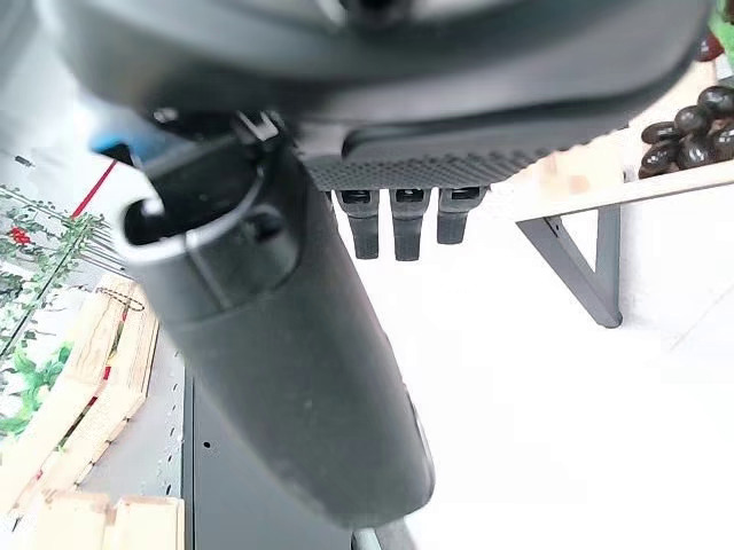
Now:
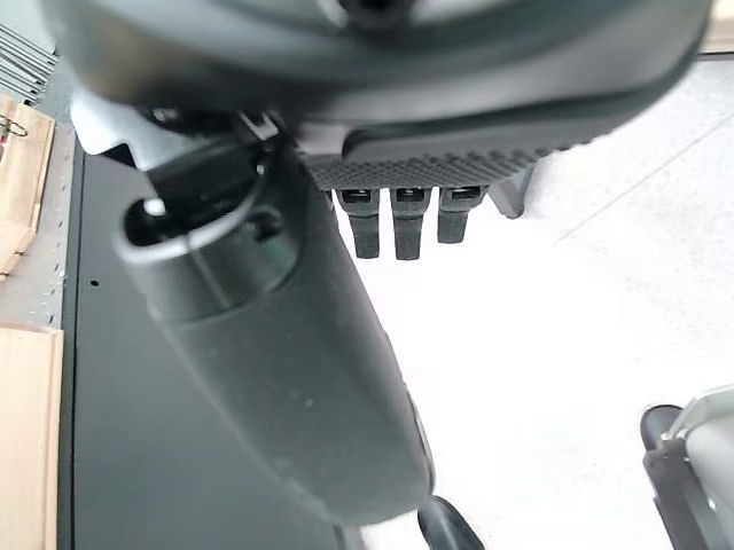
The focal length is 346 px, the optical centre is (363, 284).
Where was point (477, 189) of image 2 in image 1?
on the gripper
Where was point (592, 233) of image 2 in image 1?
[722, 332]
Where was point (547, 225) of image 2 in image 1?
[665, 330]
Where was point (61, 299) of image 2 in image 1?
[179, 466]
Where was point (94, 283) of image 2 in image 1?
[209, 444]
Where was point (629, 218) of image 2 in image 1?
out of view
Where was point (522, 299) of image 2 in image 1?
[668, 418]
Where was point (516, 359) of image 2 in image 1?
[688, 495]
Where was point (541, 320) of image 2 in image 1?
[702, 441]
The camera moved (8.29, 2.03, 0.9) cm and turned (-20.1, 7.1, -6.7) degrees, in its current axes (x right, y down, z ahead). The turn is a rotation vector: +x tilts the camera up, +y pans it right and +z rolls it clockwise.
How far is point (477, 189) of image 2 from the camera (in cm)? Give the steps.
Match in image 1: it moves with the camera, so can't triangulate
Depth by eye ≈ 12.9 cm
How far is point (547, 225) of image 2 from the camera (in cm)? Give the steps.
Match in image 1: (665, 330)
Lens distortion: small
With the camera's turn undone = (665, 330) rotated by (20.1, -7.1, 6.7) degrees = (596, 239)
Shift in x = 596 - 547 = 49 px
Pixels from centre = 596 - 363 = 233 px
Depth = (focal length × move right - pixels from centre × move ahead) / shift = (346 × 8.29 - 233 × 0.9) / 49 = (2868.34 - 209.7) / 49 = 2658.64 / 49 = 54.3 cm
